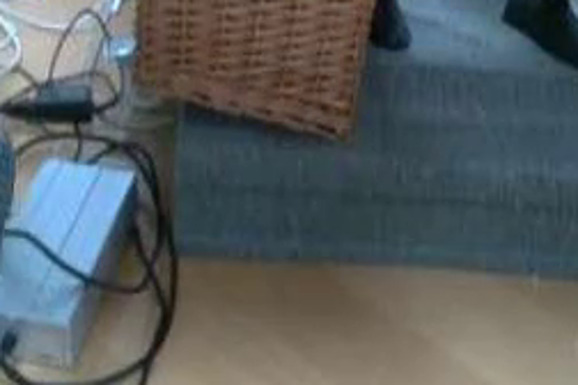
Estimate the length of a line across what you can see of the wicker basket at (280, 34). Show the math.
Actual size ≈ 29.1 cm
Edges: (138, 0), (364, 54)
Apparent size = √((364 − 138)² + (54 − 0)²) = 232 px
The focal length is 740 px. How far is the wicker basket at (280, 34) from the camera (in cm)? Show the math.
Depth = focal length × actual size / apparent size = 740 × 29.1 / 232 = 92.8 cm
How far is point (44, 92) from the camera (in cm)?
122.6
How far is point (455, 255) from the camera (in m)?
1.002
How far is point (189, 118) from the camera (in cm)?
100.1
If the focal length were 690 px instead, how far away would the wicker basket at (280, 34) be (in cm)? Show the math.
Depth = focal length × actual size / apparent size = 690 × 29.1 / 232 = 86.5 cm
